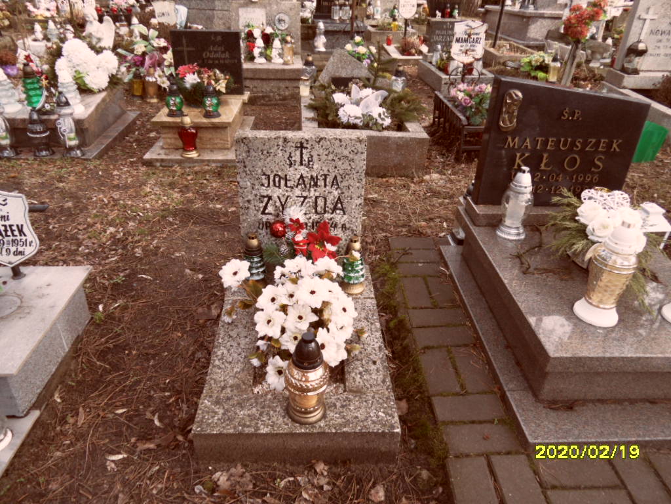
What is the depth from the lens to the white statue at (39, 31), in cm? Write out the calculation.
Edge pixels: (37, 22), (39, 41)
True size parallel to the image plane ≈ 19.6 cm
Size in pixels = √((39 - 37)² + (41 - 22)²) = 19 px
Focal length ≈ 470 px
Distance = focal length × true size / size in pixels = 470 × 19.6 / 19 = 484.8 cm
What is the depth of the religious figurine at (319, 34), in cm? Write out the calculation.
Edge pixels: (319, 20), (319, 52)
True size parallel to the image plane ≈ 33.4 cm
Size in pixels = 52 - 20 = 32 px
Distance = focal length × true size / size in pixels = 470 × 33.4 / 32 = 490.6 cm
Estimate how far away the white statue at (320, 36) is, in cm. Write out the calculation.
Edge pixels: (319, 20), (319, 52)
True size parallel to the image plane ≈ 33.4 cm
Size in pixels = 52 - 20 = 32 px
Distance = focal length × true size / size in pixels = 470 × 33.4 / 32 = 490.6 cm
